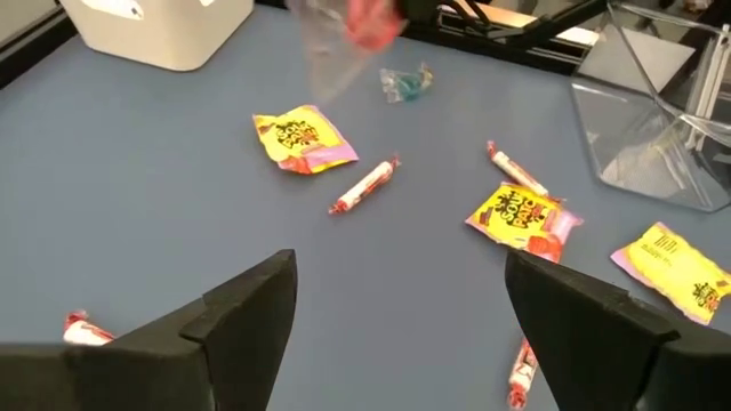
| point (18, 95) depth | 32.2 centimetres |
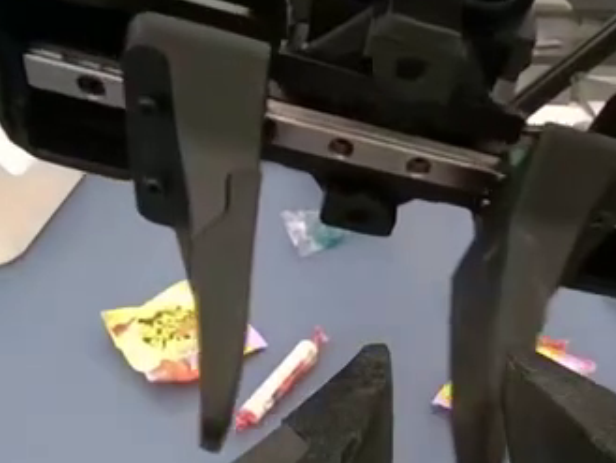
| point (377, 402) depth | 8.0 centimetres |
